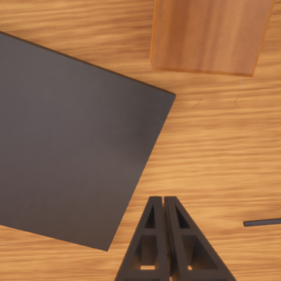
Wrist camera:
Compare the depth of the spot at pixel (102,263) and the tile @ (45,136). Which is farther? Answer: The spot at pixel (102,263) is further away.
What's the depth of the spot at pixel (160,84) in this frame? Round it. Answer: The depth is 4 inches.
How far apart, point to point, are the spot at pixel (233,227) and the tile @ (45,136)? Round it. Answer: Estimated: 5 inches.
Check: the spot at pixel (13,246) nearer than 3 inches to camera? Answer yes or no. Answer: No
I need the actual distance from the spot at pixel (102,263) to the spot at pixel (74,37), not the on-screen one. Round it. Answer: Approximately 6 inches.
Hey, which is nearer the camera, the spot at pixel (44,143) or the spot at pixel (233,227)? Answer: The spot at pixel (44,143), I think.
